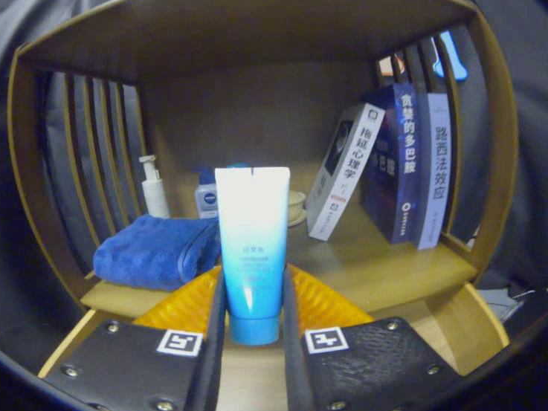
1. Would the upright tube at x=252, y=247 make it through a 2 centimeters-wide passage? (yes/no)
no
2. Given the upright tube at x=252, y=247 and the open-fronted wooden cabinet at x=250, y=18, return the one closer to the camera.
upright tube
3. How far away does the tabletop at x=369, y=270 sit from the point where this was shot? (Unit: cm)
27.0
